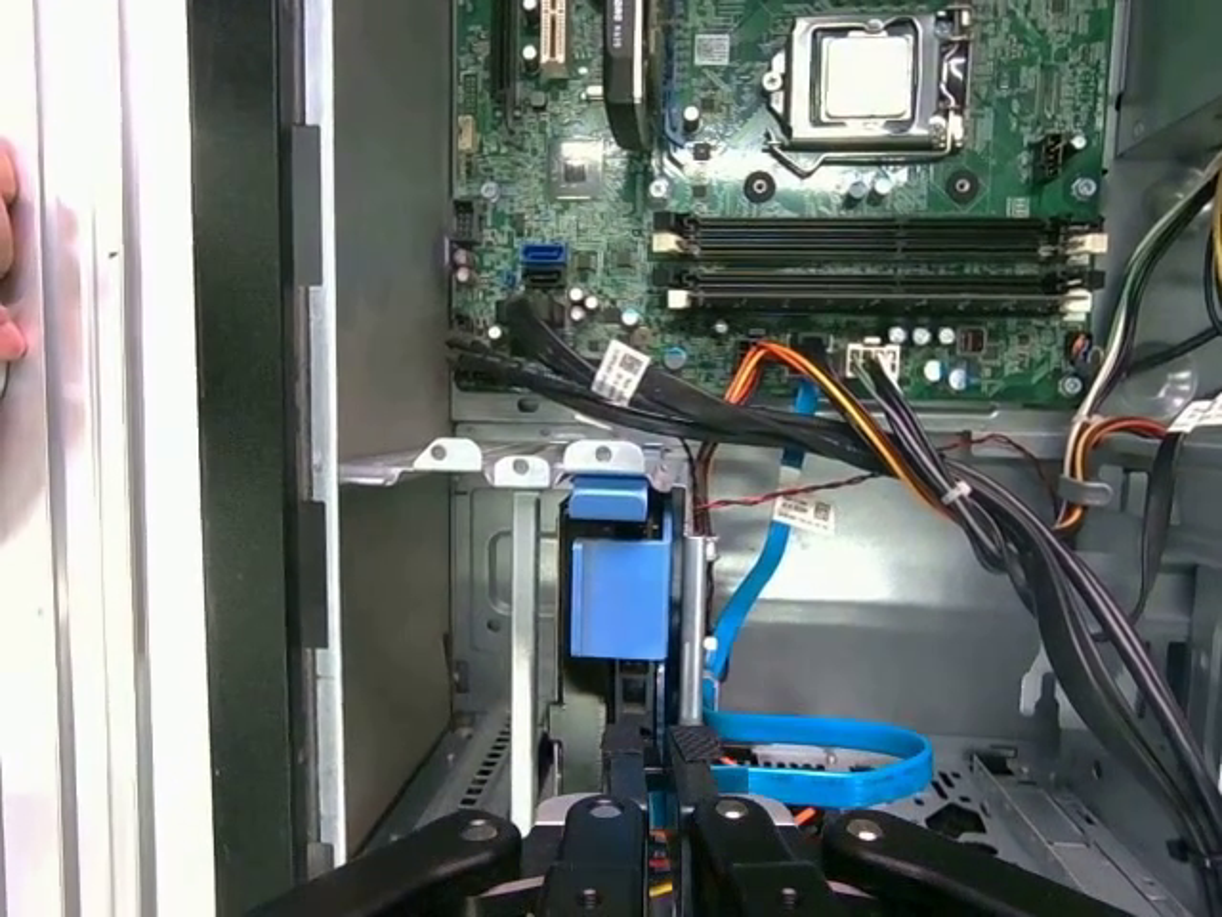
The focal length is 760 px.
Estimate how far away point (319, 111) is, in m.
0.15
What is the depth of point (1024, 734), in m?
0.32
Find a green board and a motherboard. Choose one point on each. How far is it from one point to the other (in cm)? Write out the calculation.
Green board: at (1041, 52), depth ≈ 27.9 cm
Motherboard: at (850, 182), depth ≈ 28.9 cm
Gap in the image plane ≈ 8.2 cm
Depth gap = 28.9 - 27.9 = 1.0 cm
Distance = sqrt(gap in the image plane^2 + depth gap^2) = sqrt(8.2^2 + 1.0^2) = 8.3 cm
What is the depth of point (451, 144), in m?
0.30
